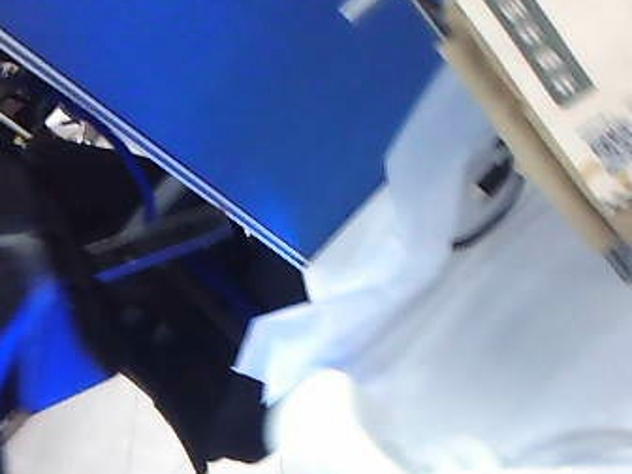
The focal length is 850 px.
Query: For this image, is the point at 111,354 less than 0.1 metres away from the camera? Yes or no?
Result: no
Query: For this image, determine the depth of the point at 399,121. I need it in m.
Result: 0.551 metres
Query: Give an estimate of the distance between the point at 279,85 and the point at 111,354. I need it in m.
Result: 0.330 metres
